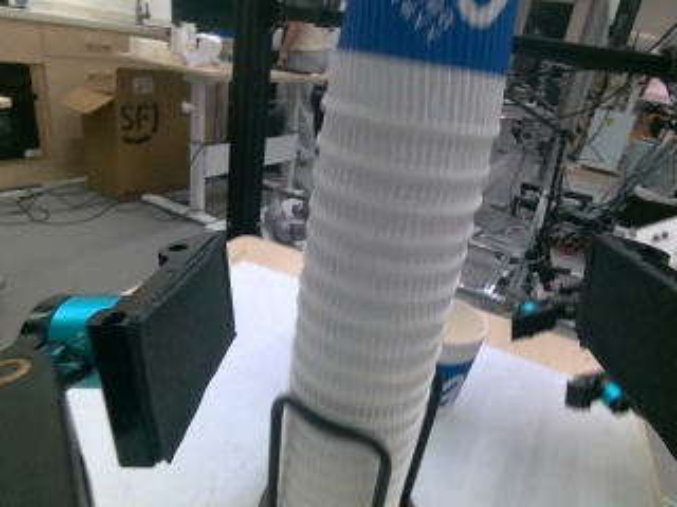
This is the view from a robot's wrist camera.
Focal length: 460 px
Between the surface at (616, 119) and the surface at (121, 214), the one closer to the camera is the surface at (121, 214).
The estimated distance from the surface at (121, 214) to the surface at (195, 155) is 18.5 in.
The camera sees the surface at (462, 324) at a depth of 15.8 in.
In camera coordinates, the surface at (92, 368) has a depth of 3.0 in.
